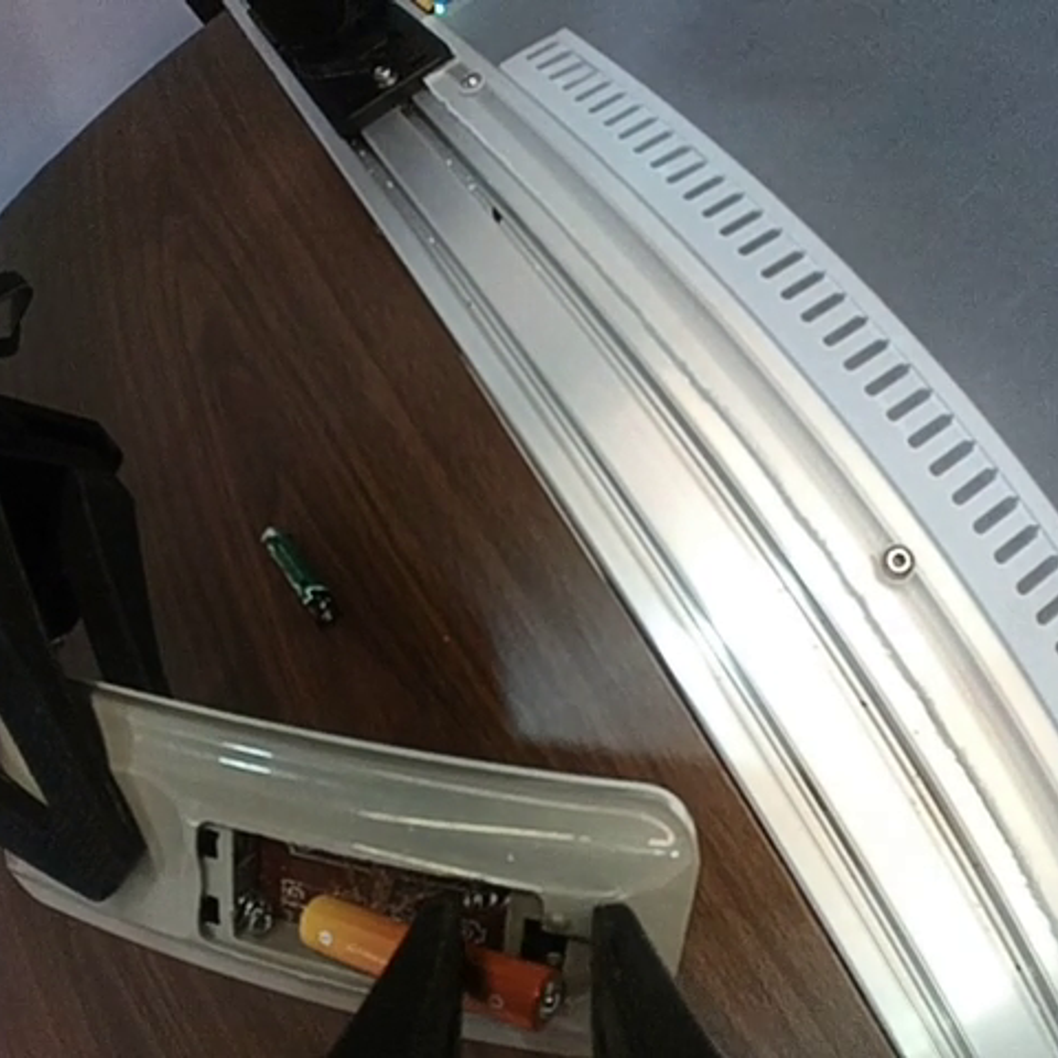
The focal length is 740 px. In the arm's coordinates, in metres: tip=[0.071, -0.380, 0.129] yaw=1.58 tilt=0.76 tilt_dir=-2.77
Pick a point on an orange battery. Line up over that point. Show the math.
Orange battery: at (512, 990)
Going straight down, the gripper lands at: (540, 925)
Gap right in the picture ~ -0.003 m
Gap up in the picture ~ -0.009 m
Picture right, in the arm's axes = (cos(yaw), sin(yaw)) = (cos(1.58), sin(1.58)) = (-0.009, 1.000)
Picture up, in the arm's axes = (-sin(yaw), cos(yaw)) = (-1.000, -0.009)
Move = gap right * picture right + gap up * picture up = -0.003 * (-0.009, 1.000) + (-0.009) * (-1.000, -0.009) = (0.009, -0.003) m
Target = tip + move = (0.071, -0.380) + (0.009, -0.003) = (0.080, -0.383) m
Length of the move = sqrt(0.009**2 + (-0.003)**2) = 0.009 m
Lined up already (within 0.02 m)? 0.009 < 0.02, so yes
